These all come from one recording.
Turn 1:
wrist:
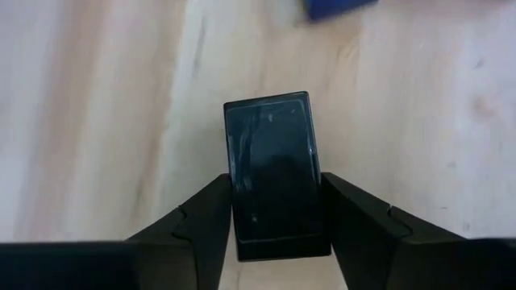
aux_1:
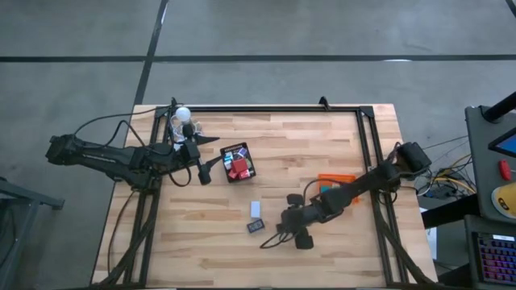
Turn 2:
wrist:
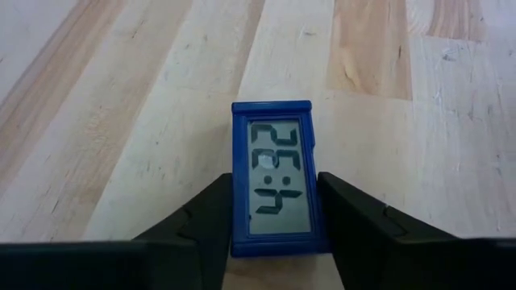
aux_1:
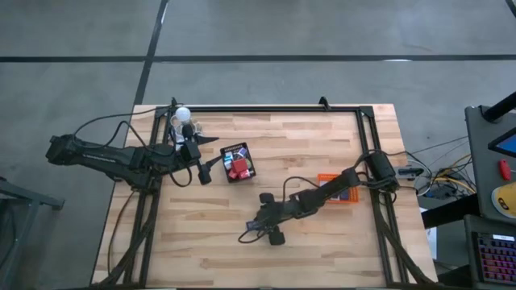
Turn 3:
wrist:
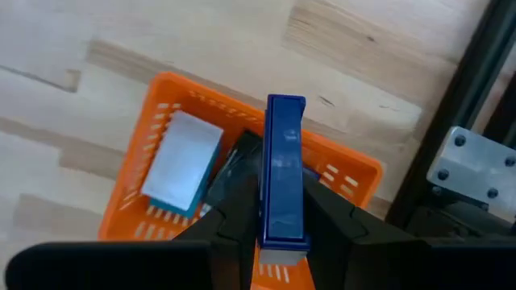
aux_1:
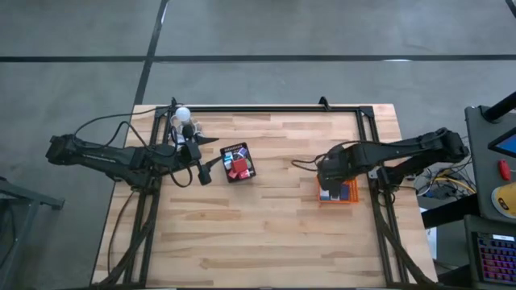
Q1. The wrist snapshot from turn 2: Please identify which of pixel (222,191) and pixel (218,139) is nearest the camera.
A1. pixel (222,191)

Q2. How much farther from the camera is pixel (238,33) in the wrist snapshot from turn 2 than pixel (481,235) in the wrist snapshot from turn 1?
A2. 43 mm

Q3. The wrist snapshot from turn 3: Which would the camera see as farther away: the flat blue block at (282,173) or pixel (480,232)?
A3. pixel (480,232)

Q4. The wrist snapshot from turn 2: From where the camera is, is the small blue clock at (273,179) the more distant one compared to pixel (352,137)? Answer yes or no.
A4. no

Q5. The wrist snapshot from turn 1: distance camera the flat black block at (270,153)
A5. 97 mm

